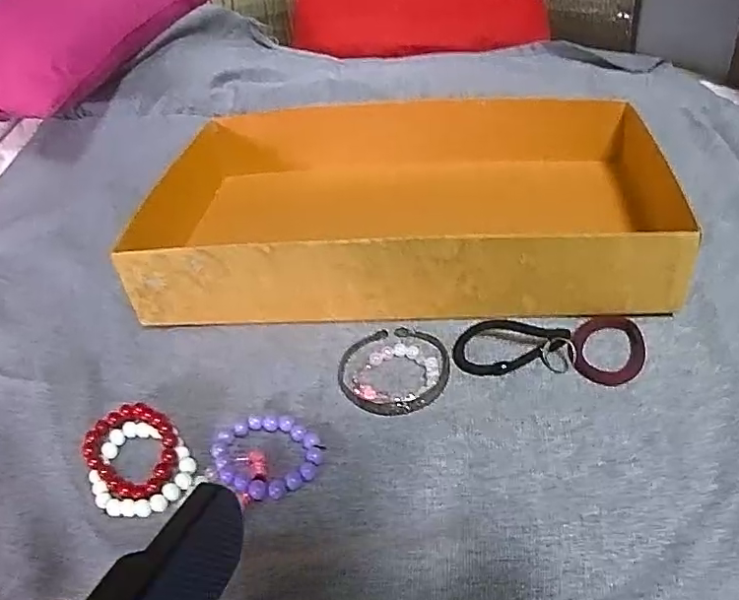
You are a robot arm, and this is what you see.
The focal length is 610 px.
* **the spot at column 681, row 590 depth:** 22.0 cm.
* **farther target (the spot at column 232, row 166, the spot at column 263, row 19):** The spot at column 263, row 19.
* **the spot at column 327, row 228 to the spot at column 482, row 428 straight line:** 21.2 cm.
